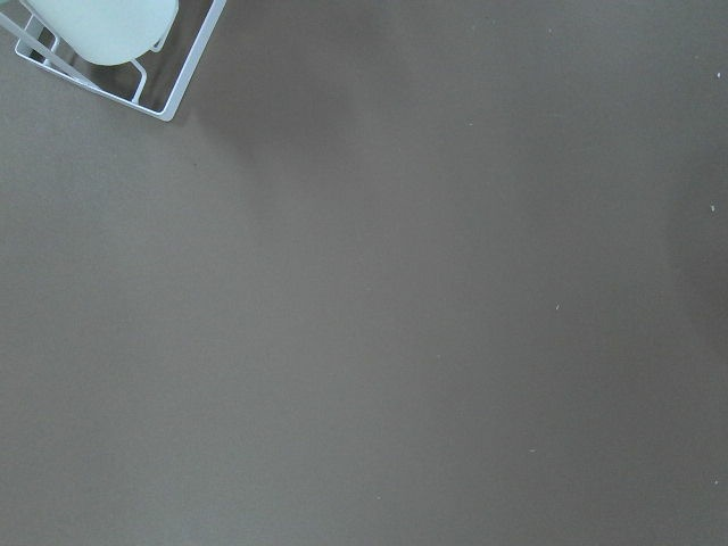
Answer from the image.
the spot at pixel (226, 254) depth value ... 39.2 cm
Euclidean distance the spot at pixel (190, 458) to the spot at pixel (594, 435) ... 28.6 cm
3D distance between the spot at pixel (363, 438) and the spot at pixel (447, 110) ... 24.5 cm
